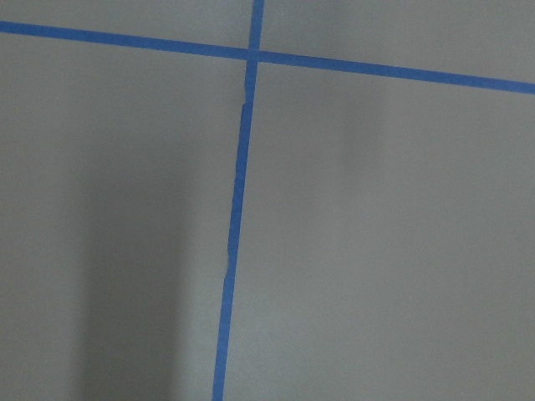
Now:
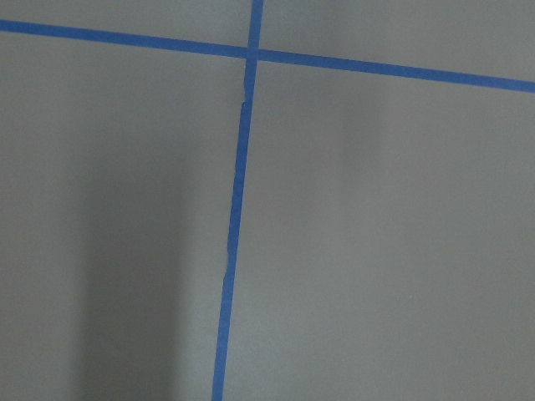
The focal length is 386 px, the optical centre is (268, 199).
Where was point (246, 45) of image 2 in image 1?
[246, 47]
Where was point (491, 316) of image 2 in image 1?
[490, 317]
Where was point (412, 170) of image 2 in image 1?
[412, 171]
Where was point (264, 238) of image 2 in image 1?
[264, 239]
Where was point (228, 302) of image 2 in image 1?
[229, 302]
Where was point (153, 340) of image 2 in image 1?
[154, 341]
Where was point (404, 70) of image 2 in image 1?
[404, 72]
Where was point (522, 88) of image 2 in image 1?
[522, 89]
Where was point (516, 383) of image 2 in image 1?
[515, 383]
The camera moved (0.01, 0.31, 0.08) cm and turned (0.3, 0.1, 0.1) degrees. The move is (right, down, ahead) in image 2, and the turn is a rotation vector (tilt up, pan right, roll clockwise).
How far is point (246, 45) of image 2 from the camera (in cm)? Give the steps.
In image 1: (246, 47)
Lens distortion: small
With the camera's turn undone = (246, 47) rotated by (-0.3, -0.1, -0.1) degrees = (245, 49)
Parallax in y = 49 - 45 = 4 px, too small to triangulate
Estimated depth: about 35.2 cm
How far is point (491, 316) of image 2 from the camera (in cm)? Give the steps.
In image 1: (490, 317)
Lens distortion: small
With the camera's turn undone = (490, 317) rotated by (-0.3, -0.1, -0.1) degrees = (490, 319)
Parallax in y = 319 - 316 = 3 px, too small to triangulate
Estimated depth: about 37.1 cm
